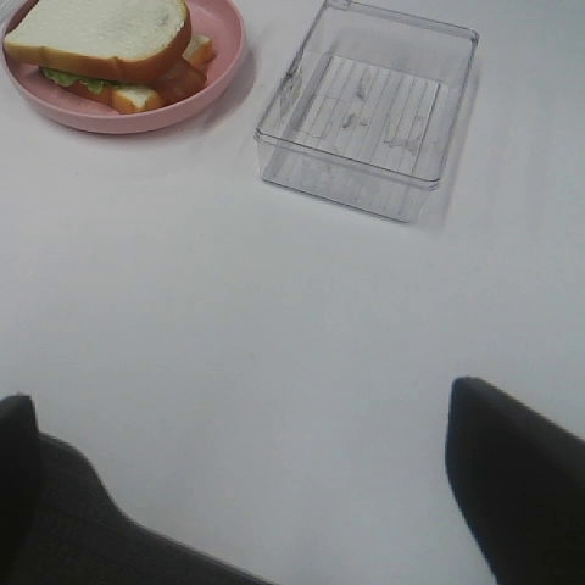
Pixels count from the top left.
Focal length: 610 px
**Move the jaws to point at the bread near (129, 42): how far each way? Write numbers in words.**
Left: seven centimetres, up: seven centimetres

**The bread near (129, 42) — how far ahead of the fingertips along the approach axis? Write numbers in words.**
Forty centimetres

